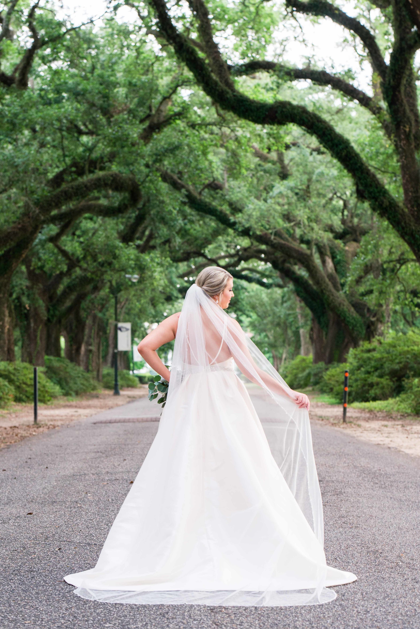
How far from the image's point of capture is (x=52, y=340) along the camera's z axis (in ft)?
95.2

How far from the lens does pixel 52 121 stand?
58.9 ft

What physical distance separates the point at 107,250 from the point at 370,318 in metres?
12.6

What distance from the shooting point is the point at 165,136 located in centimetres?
2097

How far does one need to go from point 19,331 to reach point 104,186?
52.6ft

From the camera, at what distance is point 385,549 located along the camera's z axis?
464cm

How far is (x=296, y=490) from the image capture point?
14.8ft

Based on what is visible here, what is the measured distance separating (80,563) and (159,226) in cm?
2119

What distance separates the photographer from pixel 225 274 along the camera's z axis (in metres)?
4.61

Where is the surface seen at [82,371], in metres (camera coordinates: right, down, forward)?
(-6.10, 2.71, 30.53)

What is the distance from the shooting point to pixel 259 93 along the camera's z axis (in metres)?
23.2

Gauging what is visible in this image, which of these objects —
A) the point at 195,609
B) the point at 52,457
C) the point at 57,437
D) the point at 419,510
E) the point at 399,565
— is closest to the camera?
the point at 195,609

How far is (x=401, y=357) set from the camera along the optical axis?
66.9 ft

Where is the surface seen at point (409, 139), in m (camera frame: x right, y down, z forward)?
(4.92, -4.31, 15.76)

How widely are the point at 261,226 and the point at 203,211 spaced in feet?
9.72

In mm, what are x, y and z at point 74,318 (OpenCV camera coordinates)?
(-7206, 223, 34000)

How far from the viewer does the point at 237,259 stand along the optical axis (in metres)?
34.5

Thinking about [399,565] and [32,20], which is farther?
[32,20]

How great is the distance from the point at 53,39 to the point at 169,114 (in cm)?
493

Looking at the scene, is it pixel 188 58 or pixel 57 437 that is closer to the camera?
pixel 57 437

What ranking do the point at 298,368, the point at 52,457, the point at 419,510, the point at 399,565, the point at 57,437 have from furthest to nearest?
the point at 298,368
the point at 57,437
the point at 52,457
the point at 419,510
the point at 399,565

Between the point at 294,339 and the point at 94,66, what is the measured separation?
129ft

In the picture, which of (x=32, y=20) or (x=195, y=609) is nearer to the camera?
(x=195, y=609)
